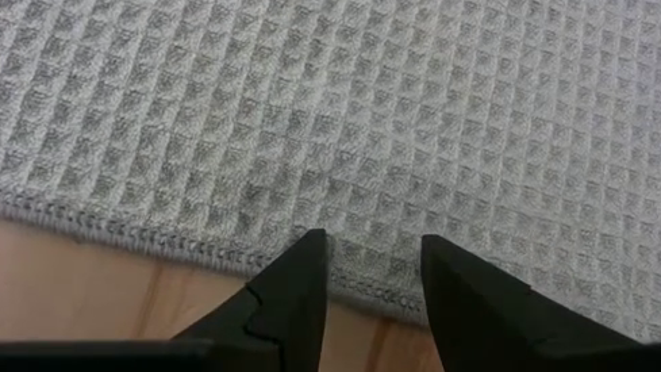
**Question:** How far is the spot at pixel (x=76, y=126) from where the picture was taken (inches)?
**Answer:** Maybe 4.1 in.

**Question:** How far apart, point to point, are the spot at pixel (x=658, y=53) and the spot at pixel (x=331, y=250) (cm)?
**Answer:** It comes to 12.5 cm.

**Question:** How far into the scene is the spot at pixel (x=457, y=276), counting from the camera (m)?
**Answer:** It's about 0.082 m away.

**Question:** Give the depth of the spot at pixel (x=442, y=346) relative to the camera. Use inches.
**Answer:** Looks like 3.6 in.

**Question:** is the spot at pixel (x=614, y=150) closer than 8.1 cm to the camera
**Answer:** no

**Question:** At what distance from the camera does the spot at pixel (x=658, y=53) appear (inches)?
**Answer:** 5.5 in or so.

